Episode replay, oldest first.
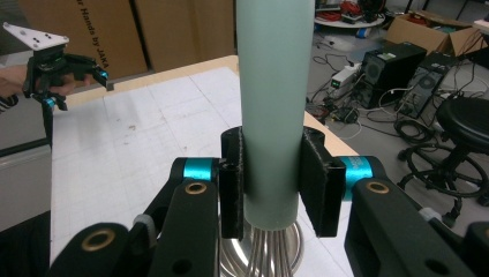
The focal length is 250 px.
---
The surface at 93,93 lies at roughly 0.74 metres from the camera.
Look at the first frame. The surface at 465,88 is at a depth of 1.93 metres.
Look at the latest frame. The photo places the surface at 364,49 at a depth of 2.42 metres.
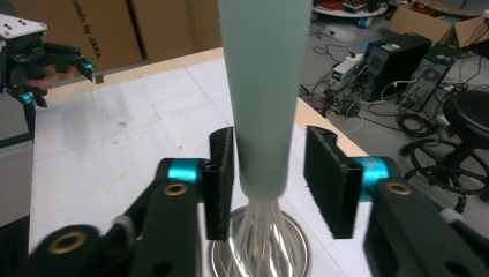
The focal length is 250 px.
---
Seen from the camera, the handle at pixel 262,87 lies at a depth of 0.08 metres.
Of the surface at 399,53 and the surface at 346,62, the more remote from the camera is the surface at 346,62.
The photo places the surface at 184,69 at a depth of 0.72 metres.
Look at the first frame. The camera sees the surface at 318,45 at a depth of 2.55 metres.
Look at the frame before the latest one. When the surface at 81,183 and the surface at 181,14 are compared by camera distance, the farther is the surface at 181,14.
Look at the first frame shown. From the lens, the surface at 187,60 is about 2.15 metres away.
